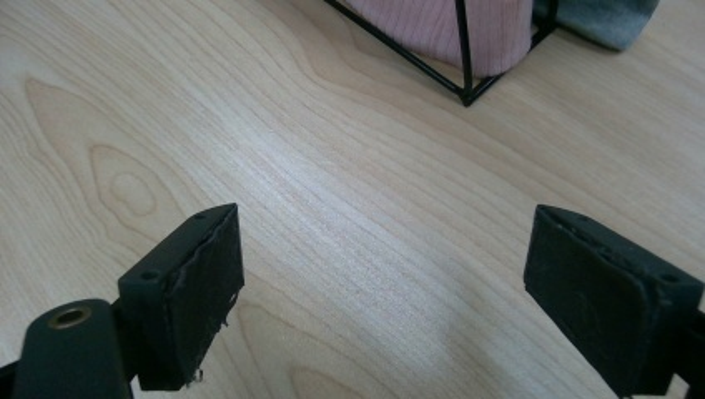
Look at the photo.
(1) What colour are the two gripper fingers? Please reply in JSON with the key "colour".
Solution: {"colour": "black"}
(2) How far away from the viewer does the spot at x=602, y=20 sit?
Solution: 0.166 m
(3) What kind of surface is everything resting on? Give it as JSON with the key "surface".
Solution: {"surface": "light wood-grain surface"}
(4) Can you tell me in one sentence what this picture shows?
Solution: A gripper's two dark fingers are held open over a pale wood-grain surface, with a black wire frame, ribbed pink fabric and some grey material at the top edge.
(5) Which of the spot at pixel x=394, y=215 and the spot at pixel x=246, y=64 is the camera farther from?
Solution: the spot at pixel x=246, y=64
